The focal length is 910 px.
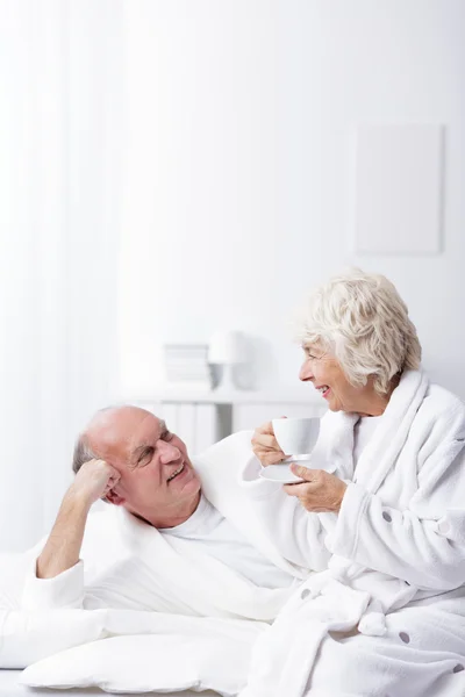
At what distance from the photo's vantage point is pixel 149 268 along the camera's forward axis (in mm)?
4309

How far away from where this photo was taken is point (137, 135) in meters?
4.30

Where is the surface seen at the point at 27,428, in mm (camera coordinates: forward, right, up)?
(3678, -827, -321)

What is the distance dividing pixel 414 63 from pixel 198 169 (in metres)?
1.10

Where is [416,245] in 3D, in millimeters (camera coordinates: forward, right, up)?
(4172, 842, 470)

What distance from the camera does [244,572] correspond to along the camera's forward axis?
2.24 metres

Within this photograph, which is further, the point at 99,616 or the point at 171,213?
the point at 171,213

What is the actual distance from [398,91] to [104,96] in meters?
1.35

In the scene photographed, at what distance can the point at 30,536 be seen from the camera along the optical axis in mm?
3650

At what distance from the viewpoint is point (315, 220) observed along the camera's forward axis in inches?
167

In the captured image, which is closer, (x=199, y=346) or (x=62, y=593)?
(x=62, y=593)

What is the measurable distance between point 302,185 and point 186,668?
282cm

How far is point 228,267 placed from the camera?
4.28 m

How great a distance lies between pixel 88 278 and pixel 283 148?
1.12 metres

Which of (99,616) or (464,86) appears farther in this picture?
(464,86)

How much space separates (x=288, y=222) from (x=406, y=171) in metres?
0.58

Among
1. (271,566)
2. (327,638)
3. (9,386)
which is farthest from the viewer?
(9,386)

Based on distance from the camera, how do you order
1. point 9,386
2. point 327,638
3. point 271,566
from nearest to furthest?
point 327,638
point 271,566
point 9,386

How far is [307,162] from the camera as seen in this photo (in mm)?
4246

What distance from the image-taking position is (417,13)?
4.18m

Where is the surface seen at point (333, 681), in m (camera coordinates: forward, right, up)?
(1.74, 0.19, -0.64)

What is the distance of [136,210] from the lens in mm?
4320

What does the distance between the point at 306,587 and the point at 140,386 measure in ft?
7.00
